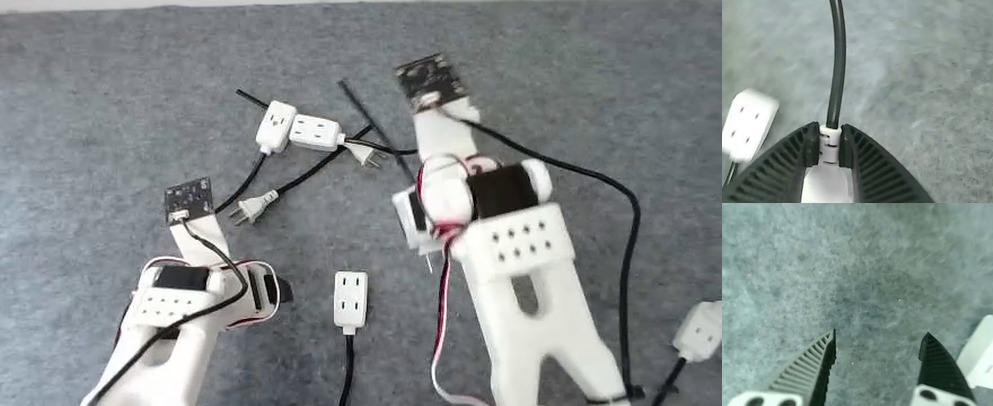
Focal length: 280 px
The real-world distance between the free socket near (x=747, y=125) and point (x=762, y=6) is approximately 97 mm.
Relative to the camera, the free socket near (x=747, y=125) sits at a depth of 210 mm.
The range from the camera to point (x=855, y=111) is 237 mm.
